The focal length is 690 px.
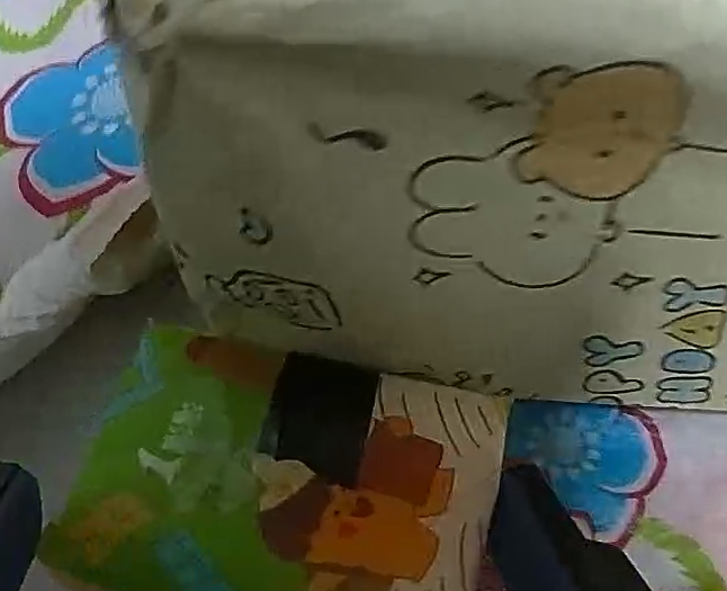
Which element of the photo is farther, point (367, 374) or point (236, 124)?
point (367, 374)

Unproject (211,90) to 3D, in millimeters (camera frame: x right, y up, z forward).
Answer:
(-17, 23, 74)

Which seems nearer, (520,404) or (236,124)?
(236,124)

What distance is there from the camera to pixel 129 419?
118mm

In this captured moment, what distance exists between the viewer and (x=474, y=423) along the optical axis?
11.9 centimetres

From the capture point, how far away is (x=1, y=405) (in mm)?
145

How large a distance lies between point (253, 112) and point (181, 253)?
0.04 m

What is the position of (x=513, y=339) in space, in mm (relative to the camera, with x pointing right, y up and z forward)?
(26, -7, 116)

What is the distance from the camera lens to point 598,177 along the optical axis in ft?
0.28

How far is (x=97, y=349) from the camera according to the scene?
0.15m

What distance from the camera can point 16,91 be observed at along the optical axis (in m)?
0.22

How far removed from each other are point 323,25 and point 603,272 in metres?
0.06

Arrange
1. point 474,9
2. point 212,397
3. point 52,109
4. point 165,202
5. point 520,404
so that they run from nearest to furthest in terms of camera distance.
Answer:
point 474,9
point 165,202
point 212,397
point 520,404
point 52,109

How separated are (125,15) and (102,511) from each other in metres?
0.08

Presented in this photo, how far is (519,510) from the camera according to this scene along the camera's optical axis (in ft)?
0.34

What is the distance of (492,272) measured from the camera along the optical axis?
4.01 inches

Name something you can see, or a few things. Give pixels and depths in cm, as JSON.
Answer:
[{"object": "small soft cushion", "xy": [299, 534], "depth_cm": 10.5}]

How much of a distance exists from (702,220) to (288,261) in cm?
6.0
